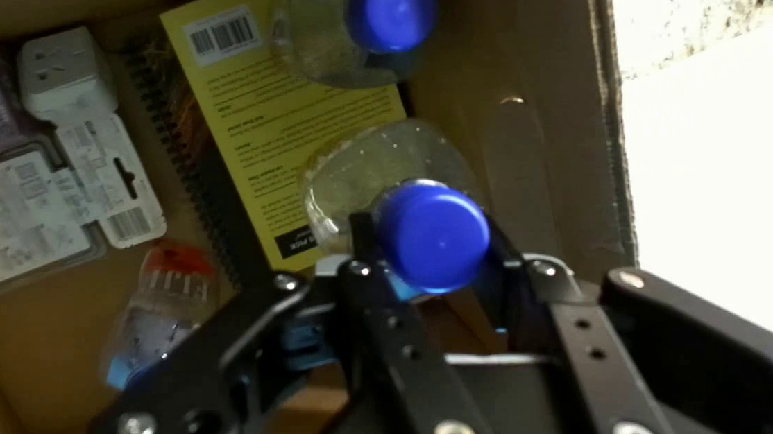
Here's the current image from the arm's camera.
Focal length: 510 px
true width of the blue cap near x=433, y=238:
1.4 inches
